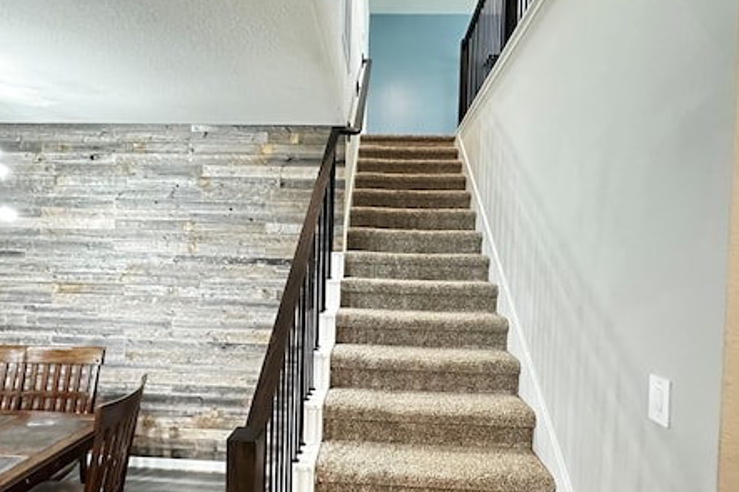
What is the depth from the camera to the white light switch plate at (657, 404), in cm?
128.0
